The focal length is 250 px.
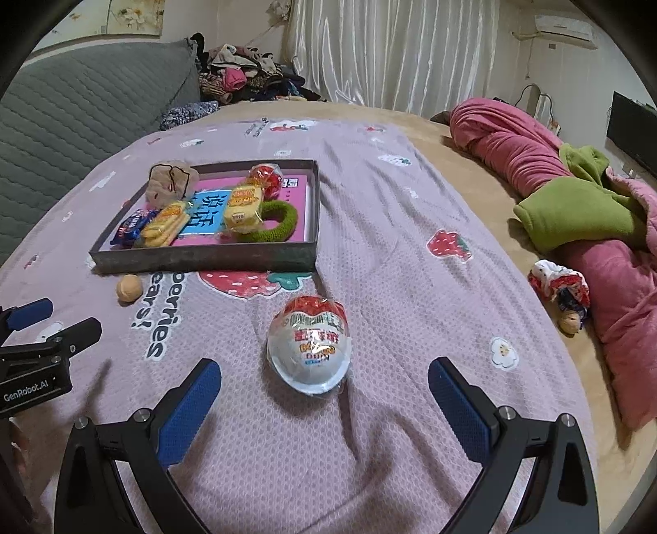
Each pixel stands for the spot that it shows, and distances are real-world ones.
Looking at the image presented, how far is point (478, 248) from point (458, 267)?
0.263 feet

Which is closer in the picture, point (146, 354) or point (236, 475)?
point (236, 475)

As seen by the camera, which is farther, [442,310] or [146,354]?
[442,310]

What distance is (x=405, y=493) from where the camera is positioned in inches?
4.48

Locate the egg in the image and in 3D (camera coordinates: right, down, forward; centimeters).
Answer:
[310, 344], at (-0.9, 3.2, 13.8)

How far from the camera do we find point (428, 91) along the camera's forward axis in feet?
6.210

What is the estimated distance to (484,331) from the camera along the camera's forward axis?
19.9 centimetres

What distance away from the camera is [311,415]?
0.153 metres

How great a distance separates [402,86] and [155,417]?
2856 millimetres

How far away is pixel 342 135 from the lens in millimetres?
587

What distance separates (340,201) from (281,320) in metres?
0.242

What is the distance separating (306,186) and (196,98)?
1527 millimetres

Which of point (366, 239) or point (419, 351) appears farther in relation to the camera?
point (366, 239)

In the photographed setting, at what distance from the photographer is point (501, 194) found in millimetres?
489

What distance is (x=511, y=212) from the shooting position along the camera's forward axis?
428 millimetres

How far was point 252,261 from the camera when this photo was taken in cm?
24.7

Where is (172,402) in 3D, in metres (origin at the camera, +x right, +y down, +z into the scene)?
(-0.055, 0.041, 0.072)

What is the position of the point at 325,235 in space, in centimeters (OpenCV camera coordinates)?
(-0.1, -6.0, 29.0)
